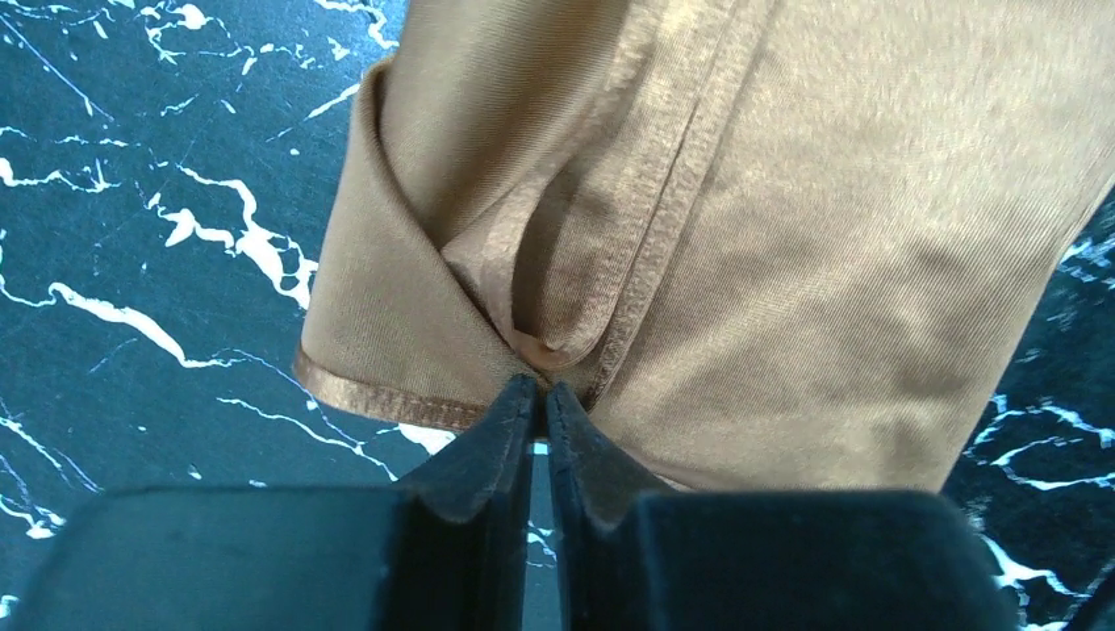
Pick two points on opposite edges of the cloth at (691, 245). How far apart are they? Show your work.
Physical size ≈ 17.5 cm
Opposite edges: (324, 245), (1069, 245)
Apparent size = 1069 − 324 = 745 px
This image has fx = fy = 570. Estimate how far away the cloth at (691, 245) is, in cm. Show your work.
Distance from the camera = focal length × physical size / apparent size = 570 × 17.5 / 745 = 13.4 cm
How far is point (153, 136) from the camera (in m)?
0.160
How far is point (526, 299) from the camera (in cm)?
14.5
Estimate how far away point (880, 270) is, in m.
0.132
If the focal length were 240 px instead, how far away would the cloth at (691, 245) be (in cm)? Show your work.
Distance from the camera = focal length × physical size / apparent size = 240 × 17.5 / 745 = 5.6 cm
